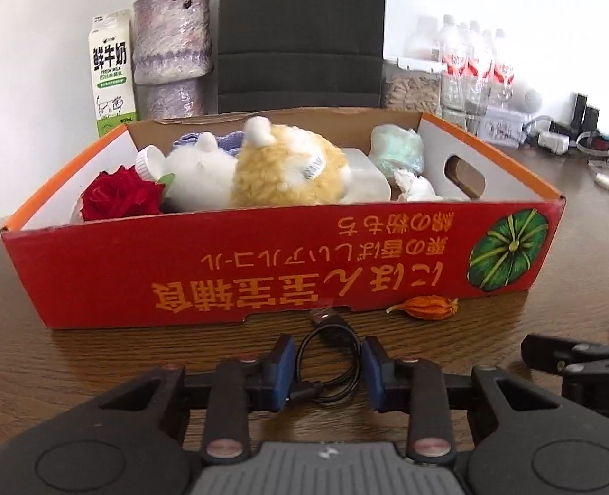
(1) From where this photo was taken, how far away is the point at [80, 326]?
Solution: 17.9 cm.
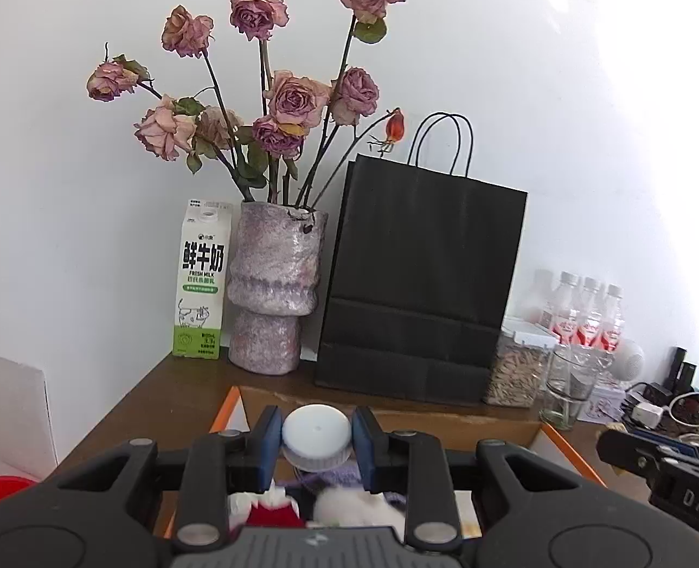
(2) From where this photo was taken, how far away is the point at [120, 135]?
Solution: 61.1 cm.
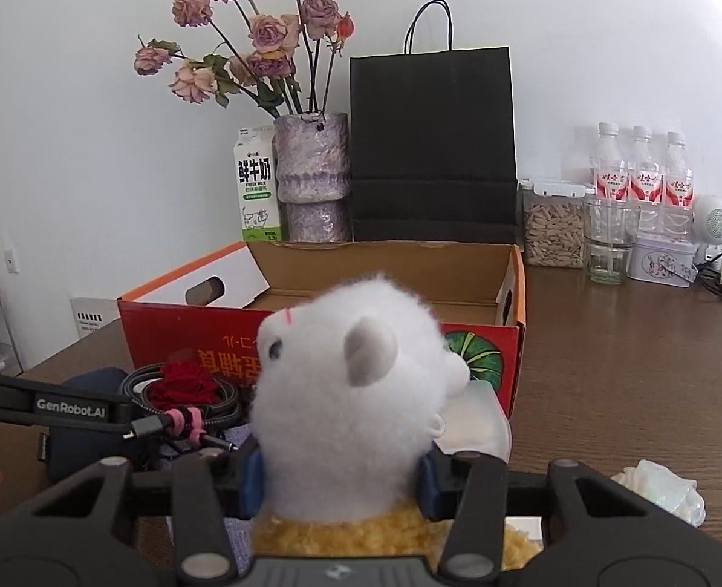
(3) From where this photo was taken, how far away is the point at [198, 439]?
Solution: 25.8 cm.
